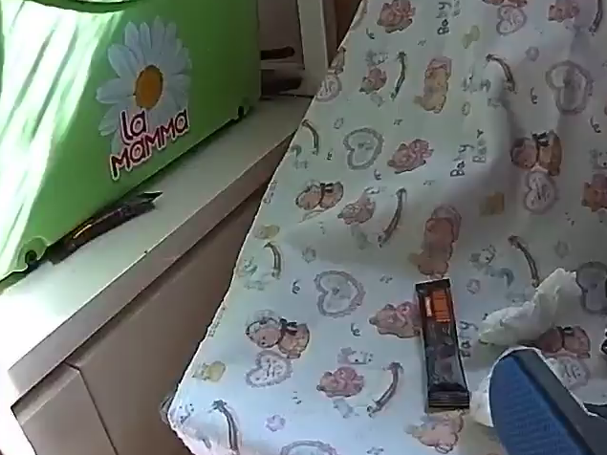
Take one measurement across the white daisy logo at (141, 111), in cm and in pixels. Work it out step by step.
Physical size: about 11.3 cm
Opposite edges: (139, 164), (145, 23)
Size in the image = sqrt((145 - 139)^2 + (164 - 23)^2) = 141 px
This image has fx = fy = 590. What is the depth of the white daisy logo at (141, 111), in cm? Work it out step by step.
Distance = focal length * physical size / size in the image = 590 * 11.3 / 141 = 47.3 cm
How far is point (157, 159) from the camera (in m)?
0.494
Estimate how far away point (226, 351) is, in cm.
33.4
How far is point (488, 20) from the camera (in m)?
0.394
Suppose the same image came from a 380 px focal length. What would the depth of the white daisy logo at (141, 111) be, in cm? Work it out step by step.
Distance = focal length * physical size / size in the image = 380 * 11.3 / 141 = 30.5 cm
